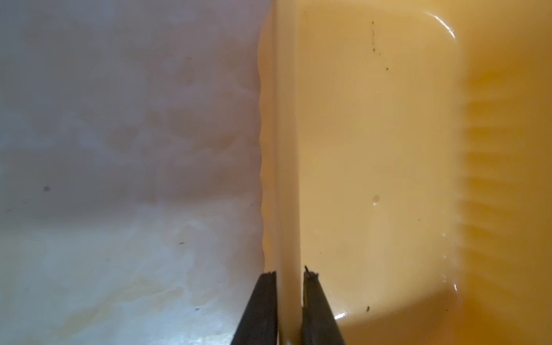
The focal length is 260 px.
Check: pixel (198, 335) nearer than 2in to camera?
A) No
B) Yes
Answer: A) No
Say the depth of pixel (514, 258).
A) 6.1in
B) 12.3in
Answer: A) 6.1in
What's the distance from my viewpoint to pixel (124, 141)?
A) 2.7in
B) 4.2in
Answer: B) 4.2in
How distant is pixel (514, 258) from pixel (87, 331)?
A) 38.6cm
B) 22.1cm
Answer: B) 22.1cm
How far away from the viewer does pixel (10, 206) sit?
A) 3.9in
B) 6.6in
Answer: A) 3.9in
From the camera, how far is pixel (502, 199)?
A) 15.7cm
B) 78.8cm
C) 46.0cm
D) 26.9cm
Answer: A) 15.7cm
